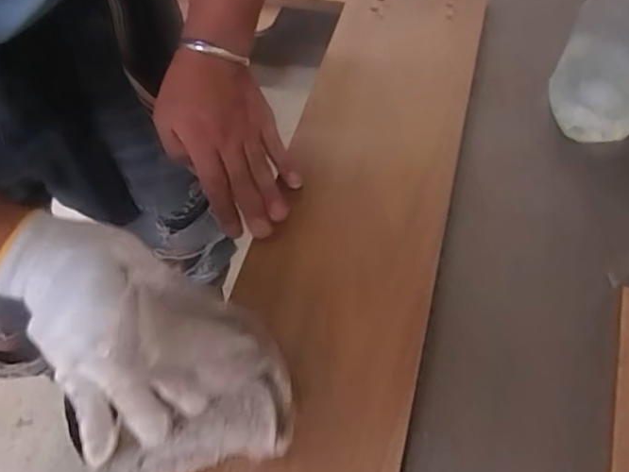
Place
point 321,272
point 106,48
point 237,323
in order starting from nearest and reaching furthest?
point 237,323 < point 321,272 < point 106,48

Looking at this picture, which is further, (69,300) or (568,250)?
(568,250)

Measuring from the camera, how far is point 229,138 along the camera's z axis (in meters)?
0.483

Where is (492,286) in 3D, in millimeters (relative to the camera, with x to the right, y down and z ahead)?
(138, 39, 464)

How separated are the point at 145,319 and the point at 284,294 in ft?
0.347

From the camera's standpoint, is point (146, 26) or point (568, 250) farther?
point (146, 26)

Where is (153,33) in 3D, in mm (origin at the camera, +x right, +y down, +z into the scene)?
(-151, -190, 541)

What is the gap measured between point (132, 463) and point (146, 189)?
353 millimetres

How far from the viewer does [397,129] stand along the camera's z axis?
20.76 inches

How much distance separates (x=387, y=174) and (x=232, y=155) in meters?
0.132

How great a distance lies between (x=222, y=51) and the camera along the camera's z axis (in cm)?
48.8

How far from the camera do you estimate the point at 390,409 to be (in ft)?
1.276

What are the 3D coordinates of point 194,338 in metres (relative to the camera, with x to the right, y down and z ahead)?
(-0.075, 0.064, 0.370)

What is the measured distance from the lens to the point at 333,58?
1.902ft

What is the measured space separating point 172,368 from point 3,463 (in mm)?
888

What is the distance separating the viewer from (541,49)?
0.565 metres

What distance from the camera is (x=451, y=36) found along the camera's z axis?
0.579m

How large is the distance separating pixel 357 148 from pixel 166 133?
6.55 inches

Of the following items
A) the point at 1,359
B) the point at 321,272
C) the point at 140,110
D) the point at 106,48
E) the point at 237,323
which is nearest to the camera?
the point at 237,323

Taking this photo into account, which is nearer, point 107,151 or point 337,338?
point 337,338

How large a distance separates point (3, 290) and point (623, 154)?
0.510 m

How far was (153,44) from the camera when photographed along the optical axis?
21.38 inches

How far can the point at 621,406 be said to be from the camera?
384 millimetres
